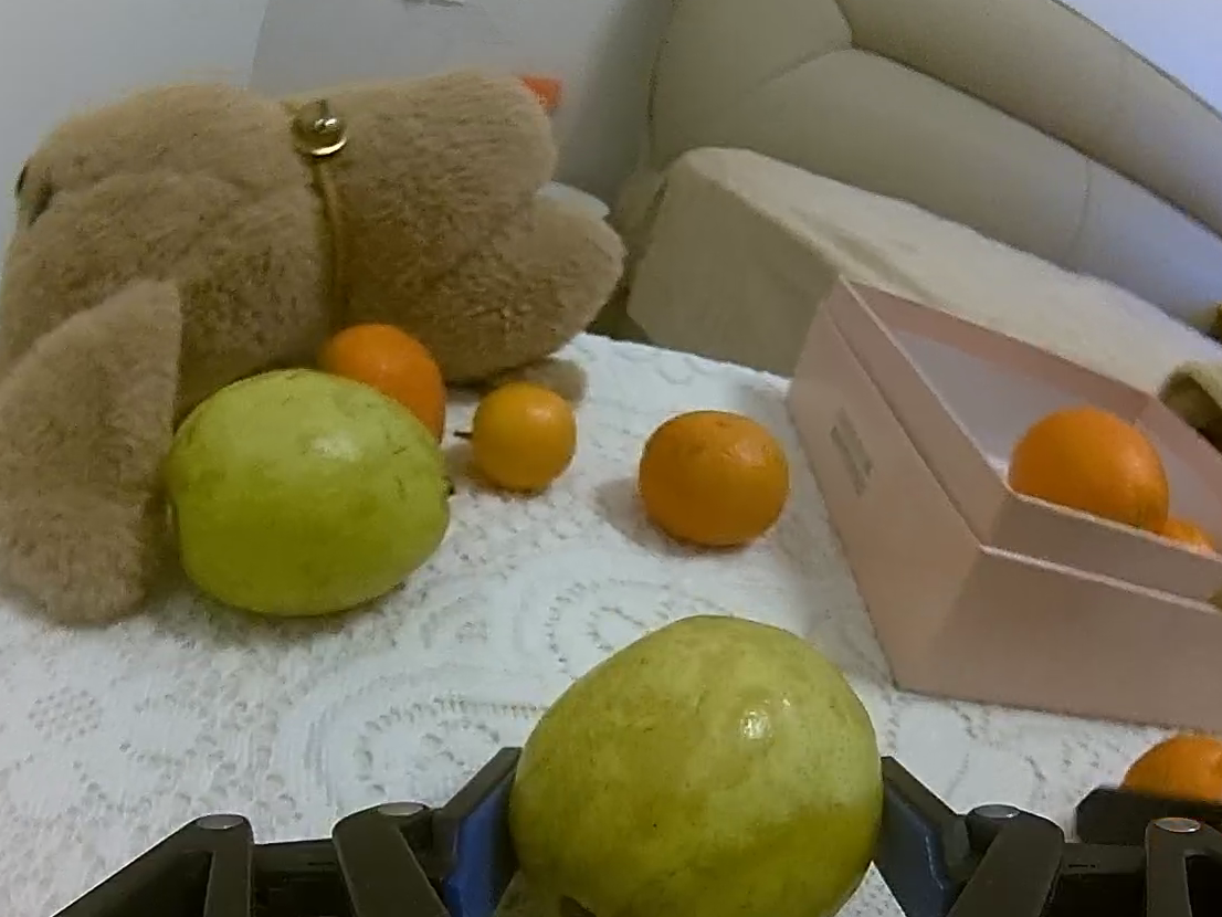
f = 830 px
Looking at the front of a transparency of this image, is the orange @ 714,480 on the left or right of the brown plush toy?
right
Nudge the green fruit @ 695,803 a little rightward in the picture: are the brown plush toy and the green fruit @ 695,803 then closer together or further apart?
further apart
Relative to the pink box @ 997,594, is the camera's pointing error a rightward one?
no
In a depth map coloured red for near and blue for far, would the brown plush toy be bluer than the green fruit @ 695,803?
yes
